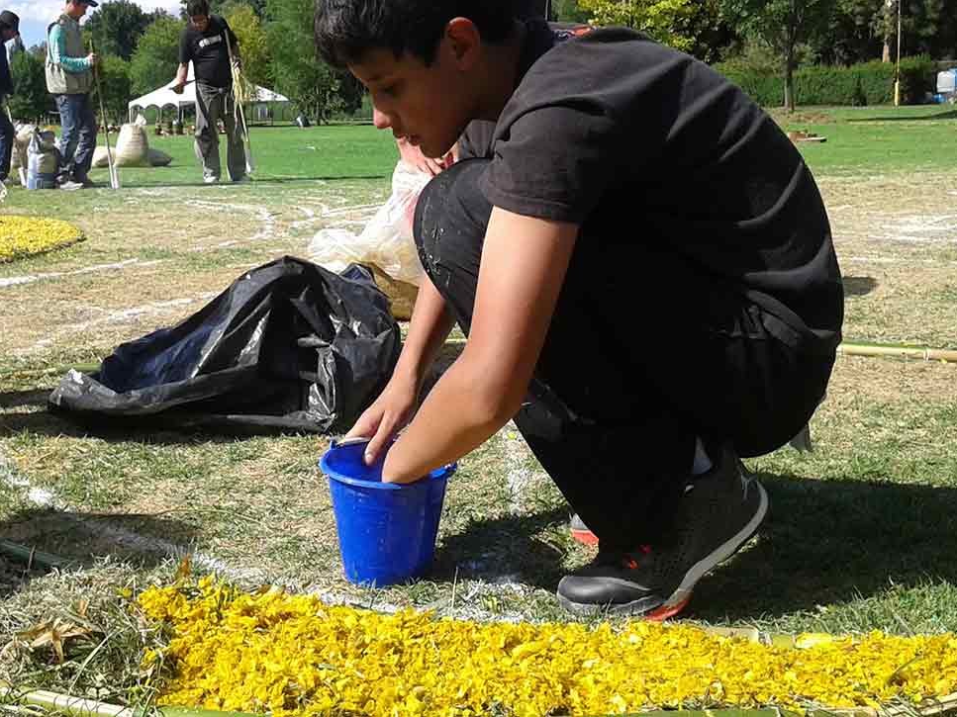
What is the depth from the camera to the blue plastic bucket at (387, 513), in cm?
224.0
